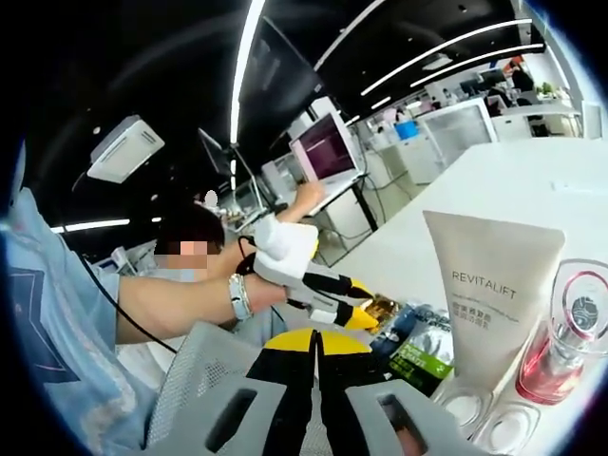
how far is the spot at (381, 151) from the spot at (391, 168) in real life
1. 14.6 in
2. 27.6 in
1.
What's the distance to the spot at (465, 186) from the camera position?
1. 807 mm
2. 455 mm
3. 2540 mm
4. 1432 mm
2.
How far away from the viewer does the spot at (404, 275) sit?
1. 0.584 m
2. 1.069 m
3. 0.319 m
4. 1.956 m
3.
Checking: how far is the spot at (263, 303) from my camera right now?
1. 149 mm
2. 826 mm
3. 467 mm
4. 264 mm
4.
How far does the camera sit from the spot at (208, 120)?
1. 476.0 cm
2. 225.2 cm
2.
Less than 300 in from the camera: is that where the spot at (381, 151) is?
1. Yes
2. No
1.
